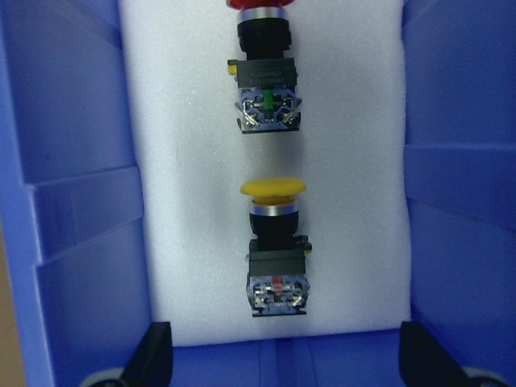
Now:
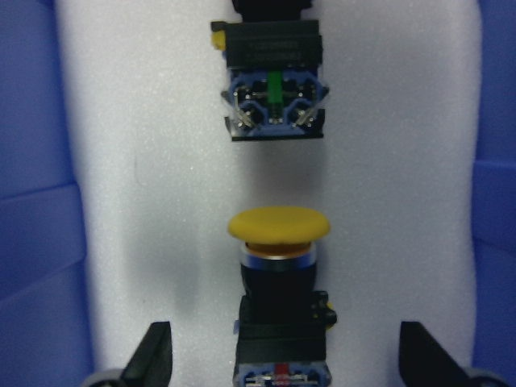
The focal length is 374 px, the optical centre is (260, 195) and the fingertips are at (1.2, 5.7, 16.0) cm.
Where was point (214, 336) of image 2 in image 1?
[232, 269]
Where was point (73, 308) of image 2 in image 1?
[137, 249]
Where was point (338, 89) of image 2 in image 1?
[311, 99]
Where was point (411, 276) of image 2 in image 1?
[365, 225]
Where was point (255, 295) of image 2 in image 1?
[259, 232]
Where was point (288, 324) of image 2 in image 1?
[280, 250]
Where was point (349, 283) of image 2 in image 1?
[323, 231]
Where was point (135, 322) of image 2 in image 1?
[178, 260]
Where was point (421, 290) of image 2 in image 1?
[372, 235]
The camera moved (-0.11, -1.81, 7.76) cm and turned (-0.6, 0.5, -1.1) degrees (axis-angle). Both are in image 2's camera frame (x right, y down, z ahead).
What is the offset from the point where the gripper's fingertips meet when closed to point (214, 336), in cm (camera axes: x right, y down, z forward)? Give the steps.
Same point in image 1: (232, 269)
Lens distortion: small
Without the rotation = (232, 269) rotated by (0.6, -0.5, 1.1) degrees = (227, 264)
Shift in y = 264 - 336 = -72 px
Pixels from centre = 264 - 195 = 69 px
Depth = (focal length * move down - pixels from centre * move ahead) / shift = (374 * (-1.81) - 69 * 7.76) / (-72) = (-676.94 - 535.44) / (-72) = -1212.38 / (-72) = 16.8 cm
Right of the camera = (x - centre x) * depth / focal length = (214 - 260) * 16.8 / 374 = -2.1 cm
Down from the camera = (y - centre y) * depth / focal length = (336 - 195) * 16.8 / 374 = 6.3 cm
Offset = (right, down, depth) - fingertips = (-2.1, 6.3, 16.8) - (1.2, 5.7, 16.0) = (-3.3, 0.6, 0.8) cm
If I closed now, would that point be between the fingertips? maybe
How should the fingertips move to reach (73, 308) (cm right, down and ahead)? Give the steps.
Same point in image 1: (137, 249)
Lens distortion: small
Without the rotation = (137, 249) rotated by (0.6, -0.5, 1.1) degrees = (133, 243)
Shift in y = 243 - 308 = -65 px
Pixels from centre = 243 - 195 = 48 px
Depth = (focal length * move down - pixels from centre * move ahead) / shift = (374 * (-1.81) - 48 * 7.76) / (-65) = (-676.94 - 372.48) / (-65) = -1049.42 / (-65) = 16.1 cm
Right of the camera = (x - centre x) * depth / focal length = (73 - 260) * 16.1 / 374 = -8.1 cm
Down from the camera = (y - centre y) * depth / focal length = (308 - 195) * 16.1 / 374 = 4.9 cm
Offset = (right, down, depth) - fingertips = (-8.1, 4.9, 16.1) - (1.2, 5.7, 16.0) = (-9.3, -0.8, 0.1) cm
If I closed now, would that point be between the fingertips? no
